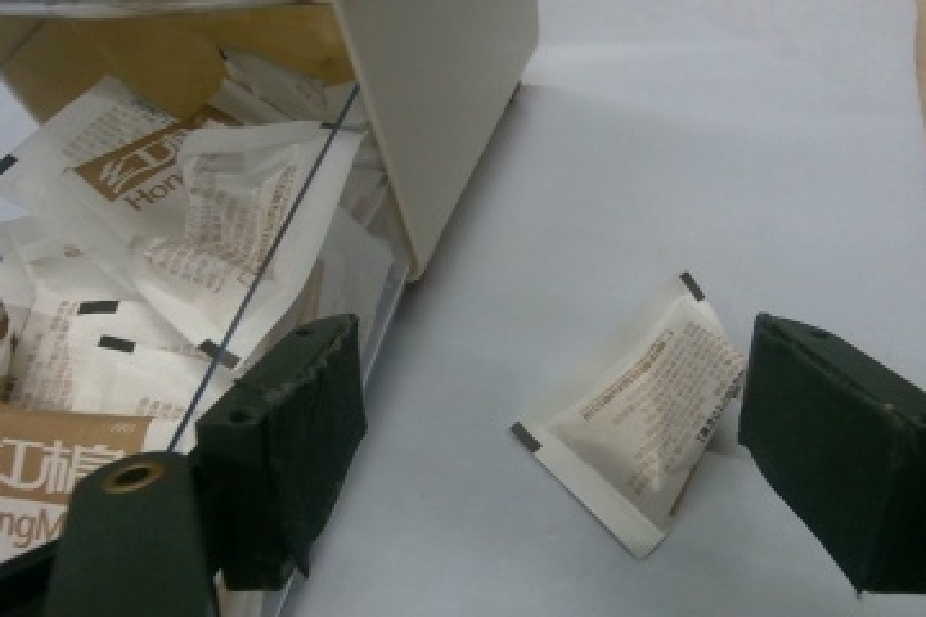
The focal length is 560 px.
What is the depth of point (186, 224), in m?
0.130
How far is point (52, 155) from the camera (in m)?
0.161
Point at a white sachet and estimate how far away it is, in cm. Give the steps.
Location: (616, 430)
Opposite edges: (575, 495), (728, 342)
Size in pixels = √((728 − 575)² + (495 − 342)²) = 216 px
Physical size ≈ 5.5 cm
Distance from the camera = focal length × physical size ÷ size in pixels = 560 × 5.5 ÷ 216 = 14.3 cm
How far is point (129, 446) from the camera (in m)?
0.111
